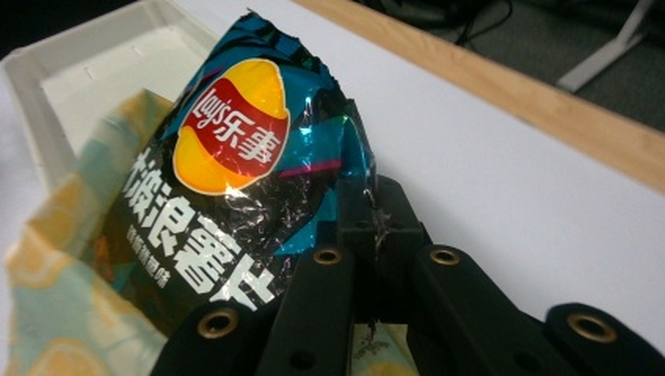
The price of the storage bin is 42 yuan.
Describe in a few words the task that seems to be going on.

Picking up or moving a snack bag

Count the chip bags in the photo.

There is one chip bag.

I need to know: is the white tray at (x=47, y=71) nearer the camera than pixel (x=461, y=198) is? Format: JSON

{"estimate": false}

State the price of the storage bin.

The storage bin costs 42 yuan.

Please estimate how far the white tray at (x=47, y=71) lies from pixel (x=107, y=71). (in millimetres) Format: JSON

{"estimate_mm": 73}

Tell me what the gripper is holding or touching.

The gripper is holding a bag of Lay's chips by its edge.

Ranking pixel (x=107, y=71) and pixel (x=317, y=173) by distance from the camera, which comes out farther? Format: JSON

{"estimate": "pixel (x=107, y=71)"}

